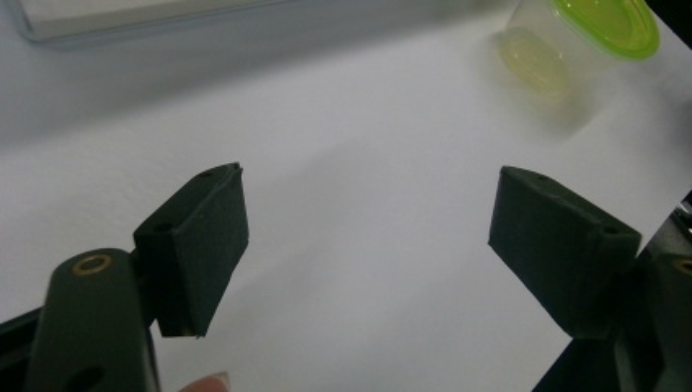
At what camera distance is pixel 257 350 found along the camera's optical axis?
146 mm

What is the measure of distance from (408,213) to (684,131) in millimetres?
326

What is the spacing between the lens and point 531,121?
26.8cm

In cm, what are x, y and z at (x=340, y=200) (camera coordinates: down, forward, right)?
(0.3, 18.8, -0.2)

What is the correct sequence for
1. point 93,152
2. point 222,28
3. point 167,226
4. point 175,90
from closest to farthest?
point 167,226 → point 93,152 → point 175,90 → point 222,28

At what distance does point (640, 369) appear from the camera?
0.202 feet

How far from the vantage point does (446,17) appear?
0.28 meters

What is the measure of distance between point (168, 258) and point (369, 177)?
139 millimetres

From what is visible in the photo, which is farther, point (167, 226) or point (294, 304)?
point (294, 304)

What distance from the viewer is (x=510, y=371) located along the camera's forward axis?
0.590 ft

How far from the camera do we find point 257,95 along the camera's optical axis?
7.73 inches

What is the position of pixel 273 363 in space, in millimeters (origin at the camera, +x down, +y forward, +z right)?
(69, 145, -29)

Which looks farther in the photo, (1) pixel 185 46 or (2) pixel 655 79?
(2) pixel 655 79

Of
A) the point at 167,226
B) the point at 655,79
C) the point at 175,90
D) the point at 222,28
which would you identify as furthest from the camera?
the point at 655,79

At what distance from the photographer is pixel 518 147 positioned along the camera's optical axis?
9.92 inches

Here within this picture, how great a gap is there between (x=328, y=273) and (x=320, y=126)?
84 millimetres

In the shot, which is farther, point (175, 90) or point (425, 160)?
point (425, 160)

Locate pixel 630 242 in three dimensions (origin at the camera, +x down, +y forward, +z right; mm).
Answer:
(10, 71, 58)

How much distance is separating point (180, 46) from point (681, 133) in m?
0.43

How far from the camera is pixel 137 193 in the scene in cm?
15.5

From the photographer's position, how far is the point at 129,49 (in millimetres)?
181

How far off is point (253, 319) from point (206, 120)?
101mm

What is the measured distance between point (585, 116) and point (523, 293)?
18.1cm
